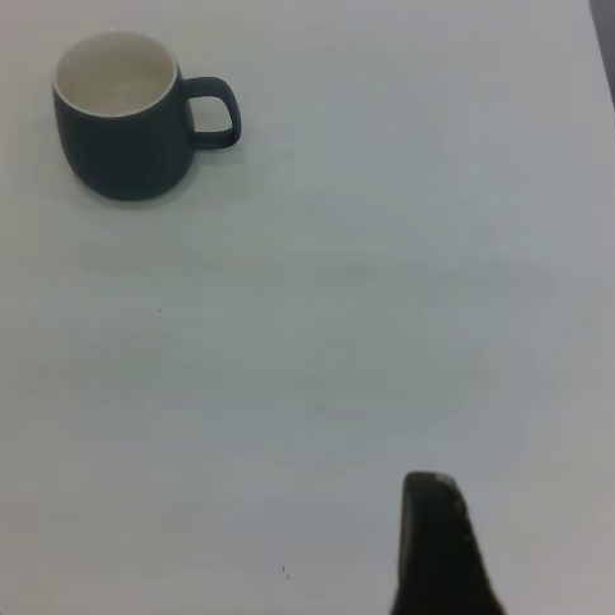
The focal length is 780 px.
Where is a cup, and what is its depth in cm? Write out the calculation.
Location: (128, 137)
Endpoints: (66, 156), (181, 75)
Apparent size = √((181 - 66)² + (156 - 75)²) = 141 px
Actual size ≈ 9.8 cm
Depth = focal length · actual size / apparent size = 780 · 9.8 / 141 = 54.2 cm
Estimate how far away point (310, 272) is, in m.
0.537
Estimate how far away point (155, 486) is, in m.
0.465
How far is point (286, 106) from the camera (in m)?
0.604
